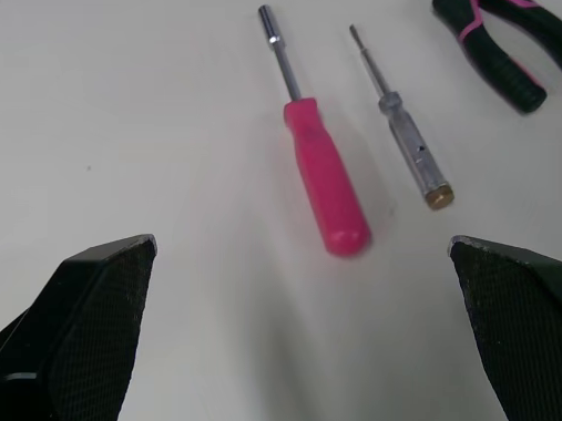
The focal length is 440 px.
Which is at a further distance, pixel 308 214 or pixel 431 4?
pixel 431 4

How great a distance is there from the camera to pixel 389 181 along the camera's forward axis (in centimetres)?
21.8

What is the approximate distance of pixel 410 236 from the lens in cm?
20.6

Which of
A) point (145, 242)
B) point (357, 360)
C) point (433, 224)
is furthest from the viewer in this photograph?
point (433, 224)

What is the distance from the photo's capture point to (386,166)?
0.222 m

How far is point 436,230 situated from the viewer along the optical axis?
207 mm

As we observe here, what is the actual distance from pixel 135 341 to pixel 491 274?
72mm

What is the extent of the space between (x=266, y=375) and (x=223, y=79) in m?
0.162

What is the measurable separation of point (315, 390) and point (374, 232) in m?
0.076

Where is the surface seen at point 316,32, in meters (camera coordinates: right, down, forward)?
(0.021, -0.107, 0.266)

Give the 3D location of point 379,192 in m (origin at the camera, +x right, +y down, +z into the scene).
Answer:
(0.048, -0.009, 0.217)

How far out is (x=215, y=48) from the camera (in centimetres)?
26.2

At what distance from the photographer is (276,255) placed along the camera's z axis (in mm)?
202

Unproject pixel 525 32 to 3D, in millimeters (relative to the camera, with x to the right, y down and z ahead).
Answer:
(141, -102, 257)

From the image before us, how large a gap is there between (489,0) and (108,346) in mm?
284

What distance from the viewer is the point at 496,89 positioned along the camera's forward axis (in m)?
0.240

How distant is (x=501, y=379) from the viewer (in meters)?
0.082

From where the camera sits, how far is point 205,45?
0.264m

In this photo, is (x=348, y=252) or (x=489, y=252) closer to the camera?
(x=489, y=252)

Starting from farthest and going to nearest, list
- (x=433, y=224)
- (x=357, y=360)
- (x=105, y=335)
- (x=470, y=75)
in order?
(x=470, y=75)
(x=433, y=224)
(x=357, y=360)
(x=105, y=335)

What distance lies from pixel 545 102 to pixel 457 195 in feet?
0.256

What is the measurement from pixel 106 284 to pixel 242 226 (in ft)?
0.451

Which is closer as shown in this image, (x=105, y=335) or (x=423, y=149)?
(x=105, y=335)
